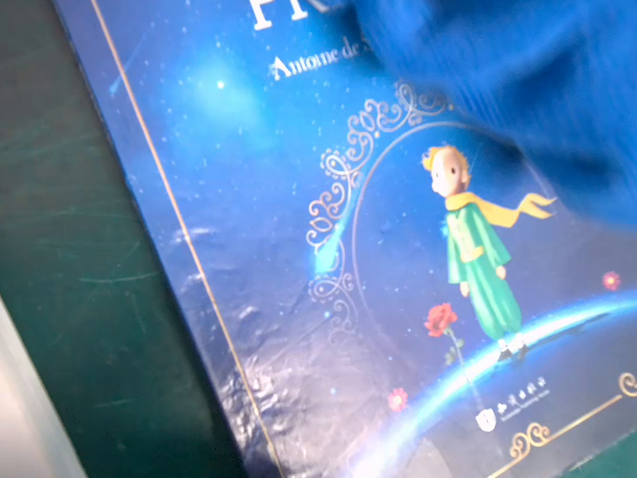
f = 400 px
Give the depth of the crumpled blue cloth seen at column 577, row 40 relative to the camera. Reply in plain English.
Depth: 3.3 in.
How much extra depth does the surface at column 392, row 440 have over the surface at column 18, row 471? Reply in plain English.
About 1.2 in further away.
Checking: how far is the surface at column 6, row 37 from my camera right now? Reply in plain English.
About 3.3 in.
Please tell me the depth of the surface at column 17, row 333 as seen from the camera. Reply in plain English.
3.2 in, roughly.
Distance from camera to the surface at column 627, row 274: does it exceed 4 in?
yes
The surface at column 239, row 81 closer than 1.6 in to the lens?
no
